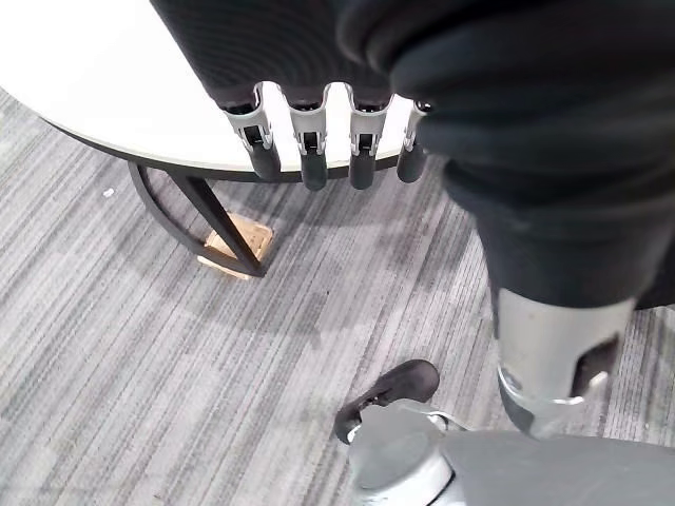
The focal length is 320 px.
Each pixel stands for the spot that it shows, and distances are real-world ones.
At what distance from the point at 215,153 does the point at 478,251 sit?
0.562m

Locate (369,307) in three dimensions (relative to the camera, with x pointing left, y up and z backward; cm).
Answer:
(-4.5, -8.9, -63.7)

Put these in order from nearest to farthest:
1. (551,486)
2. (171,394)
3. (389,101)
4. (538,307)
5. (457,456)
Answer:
(538,307), (389,101), (551,486), (457,456), (171,394)

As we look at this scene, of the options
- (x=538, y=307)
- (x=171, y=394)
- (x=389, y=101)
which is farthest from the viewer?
(x=171, y=394)

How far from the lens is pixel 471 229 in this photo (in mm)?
695

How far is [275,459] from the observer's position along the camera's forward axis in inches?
21.75

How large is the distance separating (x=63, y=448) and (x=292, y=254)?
0.524 meters

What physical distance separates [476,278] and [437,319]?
12.3 centimetres

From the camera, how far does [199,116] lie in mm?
295

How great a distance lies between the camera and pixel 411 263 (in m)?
0.668

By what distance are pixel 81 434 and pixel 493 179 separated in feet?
2.520

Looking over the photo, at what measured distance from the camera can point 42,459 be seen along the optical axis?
1.777 ft

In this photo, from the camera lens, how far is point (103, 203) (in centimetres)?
69.4

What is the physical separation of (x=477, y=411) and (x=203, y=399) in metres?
0.499

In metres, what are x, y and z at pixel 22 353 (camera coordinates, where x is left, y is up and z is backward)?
(0.611, -0.172, -0.593)

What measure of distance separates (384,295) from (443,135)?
59.3 centimetres

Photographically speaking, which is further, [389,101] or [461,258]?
[461,258]

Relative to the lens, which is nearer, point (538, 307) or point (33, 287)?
point (538, 307)

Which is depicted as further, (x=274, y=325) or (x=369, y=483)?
(x=274, y=325)

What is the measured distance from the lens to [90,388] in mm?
579

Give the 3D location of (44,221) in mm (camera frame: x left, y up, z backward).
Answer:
(645, 87, -677)

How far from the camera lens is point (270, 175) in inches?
6.71

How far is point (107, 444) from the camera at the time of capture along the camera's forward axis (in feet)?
1.814
